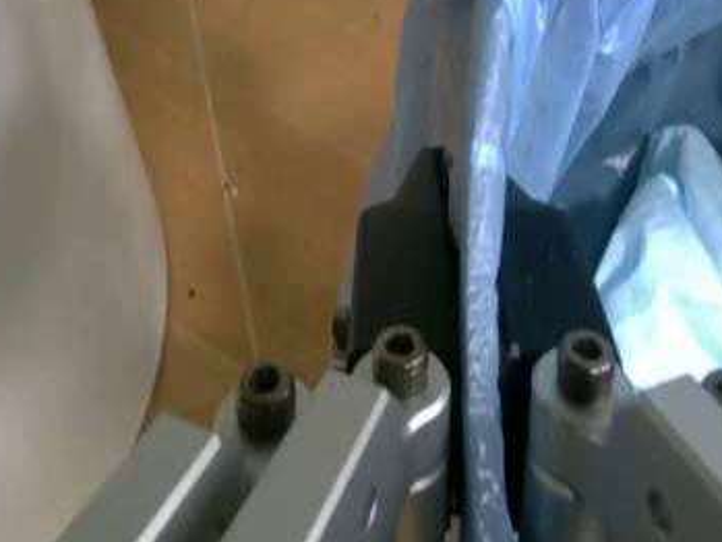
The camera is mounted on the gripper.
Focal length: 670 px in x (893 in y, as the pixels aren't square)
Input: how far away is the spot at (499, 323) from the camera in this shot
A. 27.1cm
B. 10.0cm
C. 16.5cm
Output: B
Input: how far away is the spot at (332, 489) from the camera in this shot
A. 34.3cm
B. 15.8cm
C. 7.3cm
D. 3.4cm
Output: C
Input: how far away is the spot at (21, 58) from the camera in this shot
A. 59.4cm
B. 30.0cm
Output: B
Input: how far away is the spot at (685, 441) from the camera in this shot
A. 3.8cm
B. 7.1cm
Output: B
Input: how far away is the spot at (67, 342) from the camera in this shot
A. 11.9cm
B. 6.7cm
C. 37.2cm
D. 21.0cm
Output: C
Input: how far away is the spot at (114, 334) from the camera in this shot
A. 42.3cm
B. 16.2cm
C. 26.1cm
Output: A
